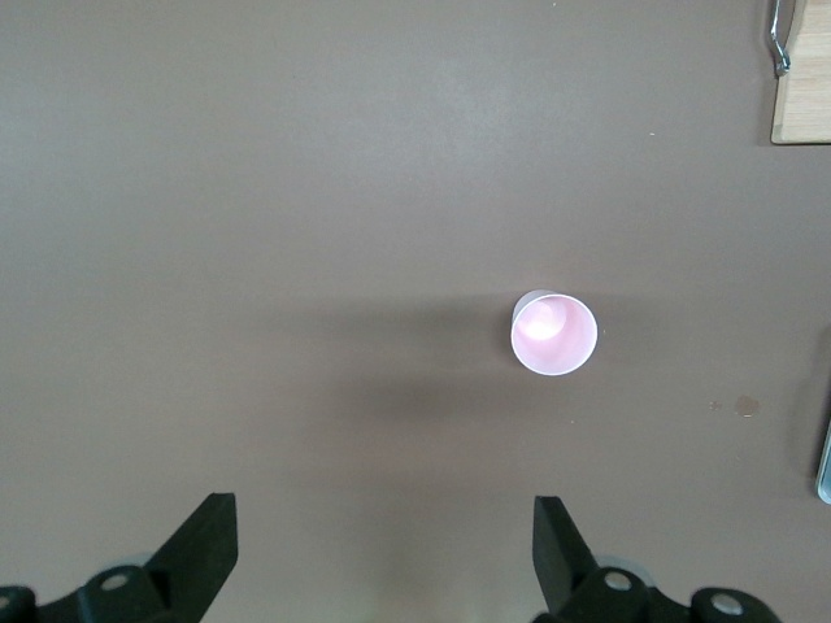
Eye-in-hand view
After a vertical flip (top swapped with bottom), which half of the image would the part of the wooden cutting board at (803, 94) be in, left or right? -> Right.
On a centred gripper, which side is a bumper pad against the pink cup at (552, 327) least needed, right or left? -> Left.
